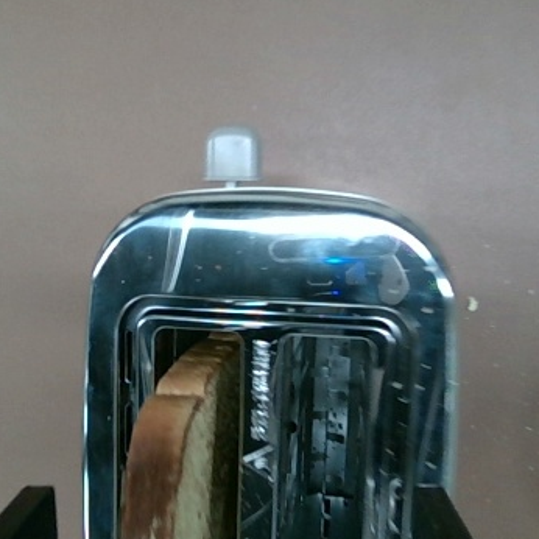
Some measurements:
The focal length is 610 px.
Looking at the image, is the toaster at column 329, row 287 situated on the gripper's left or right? Right.
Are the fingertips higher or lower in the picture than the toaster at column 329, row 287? Lower.
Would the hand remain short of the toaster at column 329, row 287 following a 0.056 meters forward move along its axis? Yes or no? Yes.
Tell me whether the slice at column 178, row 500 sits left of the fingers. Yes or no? Yes.
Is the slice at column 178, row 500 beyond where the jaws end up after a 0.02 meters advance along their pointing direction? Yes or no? Yes.
